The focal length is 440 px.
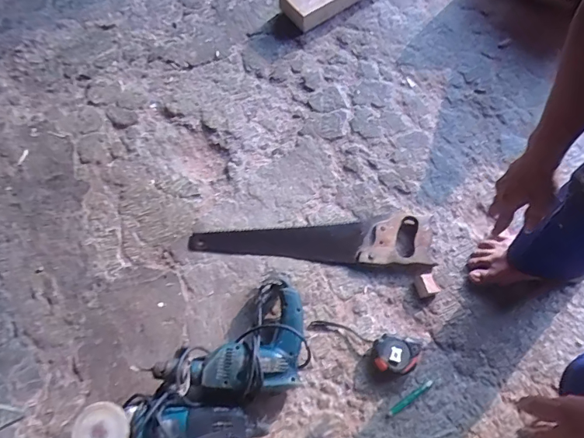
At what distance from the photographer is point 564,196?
628 millimetres

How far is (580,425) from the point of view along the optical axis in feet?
1.534

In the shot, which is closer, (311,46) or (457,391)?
(457,391)

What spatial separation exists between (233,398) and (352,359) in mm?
240

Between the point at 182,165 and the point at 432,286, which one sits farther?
the point at 182,165

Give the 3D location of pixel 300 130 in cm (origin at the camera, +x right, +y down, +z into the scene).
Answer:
(2.2, -22.0, 108.6)

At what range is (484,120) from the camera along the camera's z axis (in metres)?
1.087

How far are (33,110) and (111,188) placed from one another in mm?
319

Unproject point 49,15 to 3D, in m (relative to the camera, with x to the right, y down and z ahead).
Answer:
(-0.677, -0.569, 1.223)

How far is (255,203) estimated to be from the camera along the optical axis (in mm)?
995

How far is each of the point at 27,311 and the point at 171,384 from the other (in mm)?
350

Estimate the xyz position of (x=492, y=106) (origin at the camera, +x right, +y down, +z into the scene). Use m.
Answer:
(0.504, -0.284, 1.100)

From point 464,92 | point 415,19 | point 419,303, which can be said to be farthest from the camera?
point 415,19

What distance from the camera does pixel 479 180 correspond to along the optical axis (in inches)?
39.64

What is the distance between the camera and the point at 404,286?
0.918 m

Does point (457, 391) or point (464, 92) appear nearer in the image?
point (457, 391)

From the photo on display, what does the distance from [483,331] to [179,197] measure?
0.704 meters

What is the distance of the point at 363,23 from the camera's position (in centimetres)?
122.8

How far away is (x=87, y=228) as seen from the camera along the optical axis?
0.953 meters

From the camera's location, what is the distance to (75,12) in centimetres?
124.2

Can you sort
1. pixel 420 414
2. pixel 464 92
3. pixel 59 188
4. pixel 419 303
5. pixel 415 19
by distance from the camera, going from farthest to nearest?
pixel 415 19, pixel 464 92, pixel 59 188, pixel 419 303, pixel 420 414

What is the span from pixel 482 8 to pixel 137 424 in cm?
131.1

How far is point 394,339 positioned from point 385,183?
36.6 centimetres
